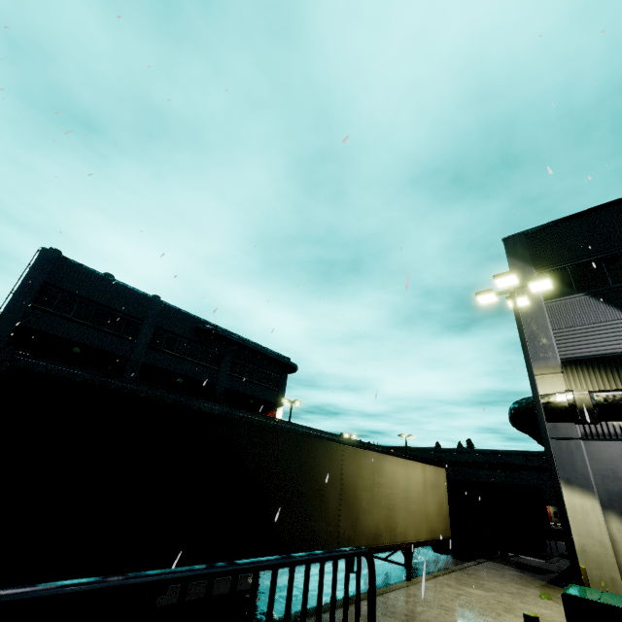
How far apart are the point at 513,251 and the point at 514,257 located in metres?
0.36

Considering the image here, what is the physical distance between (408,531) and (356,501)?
3236mm

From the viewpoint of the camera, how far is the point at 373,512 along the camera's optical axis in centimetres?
922

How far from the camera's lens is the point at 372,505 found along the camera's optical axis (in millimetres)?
9266

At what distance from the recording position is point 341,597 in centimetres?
888

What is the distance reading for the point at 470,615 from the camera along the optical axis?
7879 millimetres

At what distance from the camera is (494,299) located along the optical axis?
41.0 feet

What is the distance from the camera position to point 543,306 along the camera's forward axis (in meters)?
14.1

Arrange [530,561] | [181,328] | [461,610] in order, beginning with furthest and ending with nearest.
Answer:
[181,328], [530,561], [461,610]

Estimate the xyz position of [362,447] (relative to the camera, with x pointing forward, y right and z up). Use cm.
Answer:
(957, 160, -420)

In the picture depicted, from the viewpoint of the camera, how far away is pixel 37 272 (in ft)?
70.3

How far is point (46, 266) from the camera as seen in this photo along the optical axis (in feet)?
71.8

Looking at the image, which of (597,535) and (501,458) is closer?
(597,535)

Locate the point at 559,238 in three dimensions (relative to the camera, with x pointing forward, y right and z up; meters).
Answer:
(15.00, 11.98, 3.49)

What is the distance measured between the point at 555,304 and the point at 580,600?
434 inches

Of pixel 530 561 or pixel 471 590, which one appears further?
pixel 530 561

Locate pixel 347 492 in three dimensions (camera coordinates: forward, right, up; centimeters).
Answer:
(858, 101, -500)

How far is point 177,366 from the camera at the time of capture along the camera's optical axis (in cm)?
2736

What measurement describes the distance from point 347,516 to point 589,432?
9907 millimetres

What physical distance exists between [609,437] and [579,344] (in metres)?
3.59

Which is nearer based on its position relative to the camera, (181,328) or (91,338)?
(91,338)

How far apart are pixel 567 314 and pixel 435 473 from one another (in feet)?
29.2

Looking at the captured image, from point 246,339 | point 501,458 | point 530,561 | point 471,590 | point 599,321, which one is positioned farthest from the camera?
point 501,458
